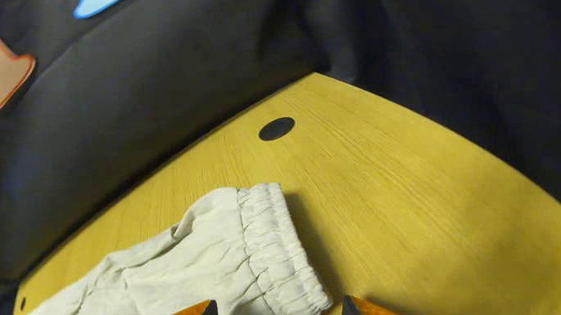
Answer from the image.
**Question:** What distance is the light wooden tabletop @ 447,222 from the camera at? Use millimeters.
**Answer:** 165

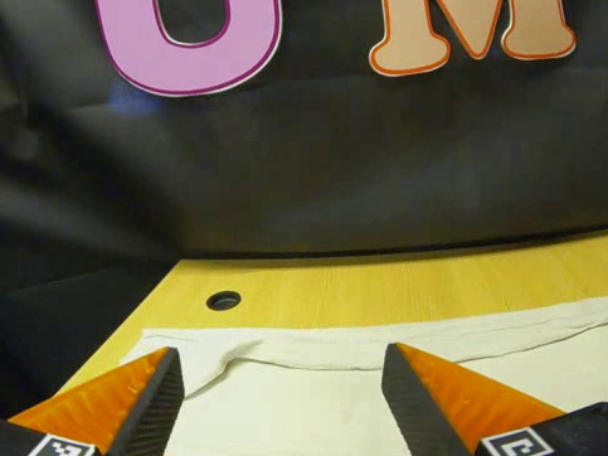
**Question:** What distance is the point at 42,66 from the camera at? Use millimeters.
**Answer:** 487

